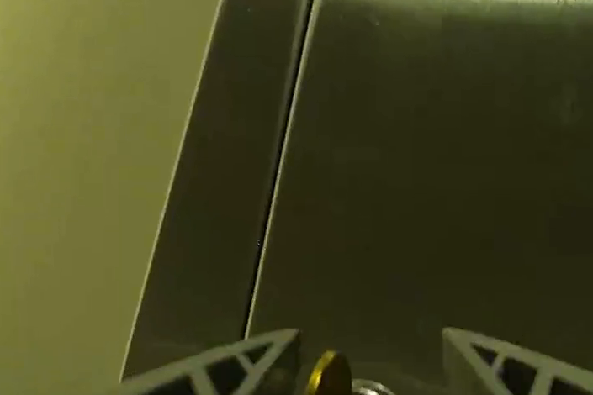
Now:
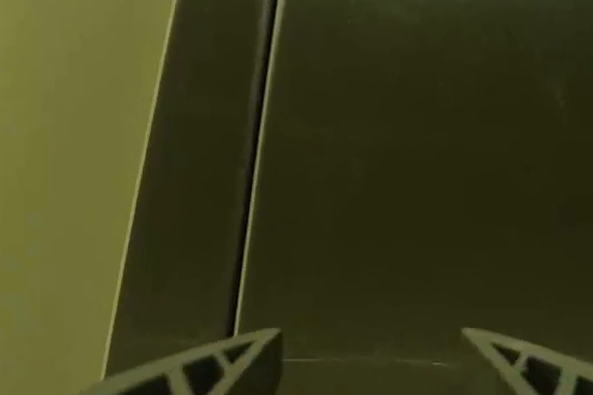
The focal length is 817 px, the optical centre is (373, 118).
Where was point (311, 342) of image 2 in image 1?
[324, 336]
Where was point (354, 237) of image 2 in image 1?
[365, 247]
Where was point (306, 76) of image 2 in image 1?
[332, 94]
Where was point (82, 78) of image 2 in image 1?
[127, 84]
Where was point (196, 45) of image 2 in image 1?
[233, 59]
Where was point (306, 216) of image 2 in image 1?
[322, 225]
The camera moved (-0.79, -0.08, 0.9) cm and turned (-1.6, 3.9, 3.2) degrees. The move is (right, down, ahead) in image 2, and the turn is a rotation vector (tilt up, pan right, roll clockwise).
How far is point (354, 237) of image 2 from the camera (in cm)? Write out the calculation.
Same point in image 1: (365, 247)
Lens distortion: small
Corrected for the turn = (365, 247) rotated by (1.6, -3.9, -3.2) degrees = (316, 226)
Shift in x = 316 - 354 = -38 px
Pixels from centre = 316 - 373 = -57 px
Depth = (focal length * move right - pixels from centre * move ahead) / shift = (817 * (-0.79) - (-57) * 0.9) / (-38) = (-645.43 - (-51.3)) / (-38) = -594.13 / (-38) = 15.6 cm
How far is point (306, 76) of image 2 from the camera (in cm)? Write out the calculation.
Same point in image 1: (332, 94)
Lens distortion: small
Corrected for the turn = (332, 94) rotated by (1.6, -3.9, -3.2) degrees = (274, 75)
Shift in x = 274 - 306 = -32 px
Pixels from centre = 274 - 373 = -99 px
Depth = (focal length * move right - pixels from centre * move ahead) / shift = (817 * (-0.79) - (-99) * 0.9) / (-32) = (-645.43 - (-89.1)) / (-32) = -556.33 / (-32) = 17.4 cm
